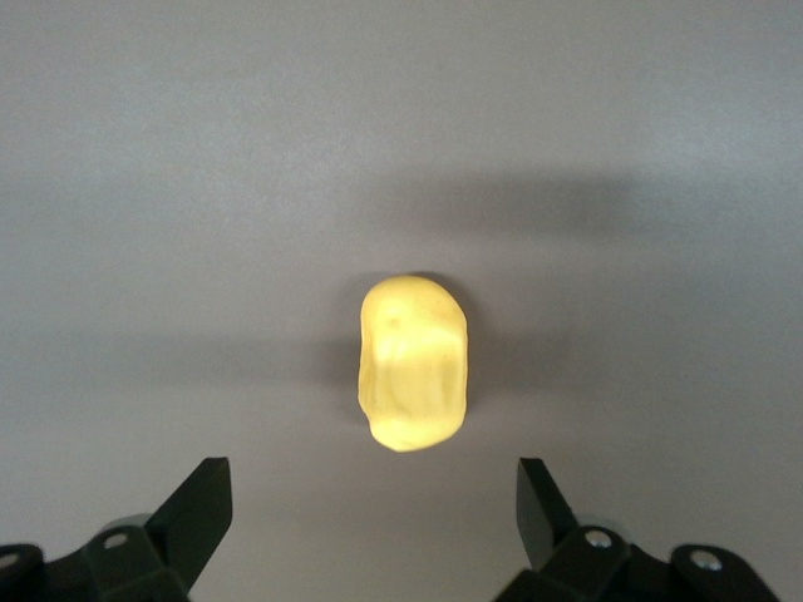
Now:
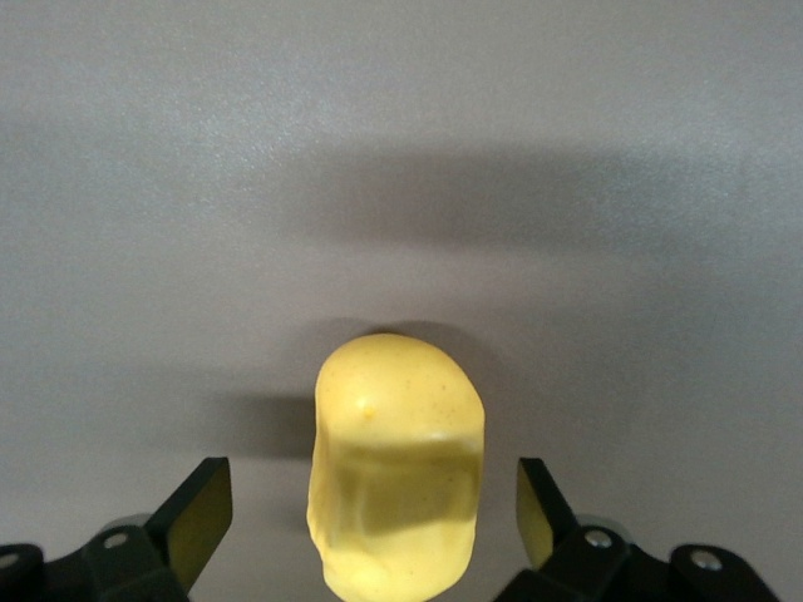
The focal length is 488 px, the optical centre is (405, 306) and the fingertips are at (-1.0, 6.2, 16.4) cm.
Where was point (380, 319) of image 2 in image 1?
[402, 270]
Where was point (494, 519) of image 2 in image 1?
[485, 412]
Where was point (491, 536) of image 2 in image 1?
[483, 424]
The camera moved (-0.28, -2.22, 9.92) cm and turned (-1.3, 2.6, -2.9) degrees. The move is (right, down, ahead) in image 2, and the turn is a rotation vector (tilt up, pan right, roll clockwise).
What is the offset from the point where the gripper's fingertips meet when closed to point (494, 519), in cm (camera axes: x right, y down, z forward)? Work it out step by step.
Match in image 1: (485, 412)
Lens distortion: small
Without the rotation = (485, 412) rotated by (1.3, -2.6, 2.9) degrees = (457, 403)
Disparity in y = 403 − 519 = -116 px
Pixels from centre = 403 − 306 = 97 px
Depth = (focal length × move down − pixels from centre × move ahead) ÷ disparity = (488 × (-2.22) − 97 × 9.92) ÷ (-116) = (-1083.36 − 962.24) ÷ (-116) = -2045.6 ÷ (-116) = 17.6 cm
Right of the camera = (x − centre x) × depth ÷ focal length = (494 − 405) × 17.6 ÷ 488 = 3.2 cm
Down from the camera = (y − centre y) × depth ÷ focal length = (519 − 306) × 17.6 ÷ 488 = 7.7 cm
Offset = (right, down, depth) − fingertips = (3.2, 7.7, 17.6) − (-1.0, 6.2, 16.4) = (4.2, 1.5, 1.2) cm
Between the fingers? maybe
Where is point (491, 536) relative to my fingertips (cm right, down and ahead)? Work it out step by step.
Match in image 1: (483, 424)
Lens distortion: small
Without the rotation = (483, 424) rotated by (1.3, -2.6, 2.9) degrees = (454, 415)
Disparity in y = 415 − 536 = -121 px
Pixels from centre = 415 − 306 = 109 px
Depth = (focal length × move down − pixels from centre × move ahead) ÷ disparity = (488 × (-2.22) − 109 × 9.92) ÷ (-121) = (-1083.36 − 1081.28) ÷ (-121) = -2164.64 ÷ (-121) = 17.9 cm
Right of the camera = (x − centre x) × depth ÷ focal length = (491 − 405) × 17.9 ÷ 488 = 3.2 cm
Down from the camera = (y − centre y) × depth ÷ focal length = (536 − 306) × 17.9 ÷ 488 = 8.4 cm
Offset = (right, down, depth) − fingertips = (3.2, 8.4, 17.9) − (-1.0, 6.2, 16.4) = (4.2, 2.2, 1.5) cm
Between the fingers? no
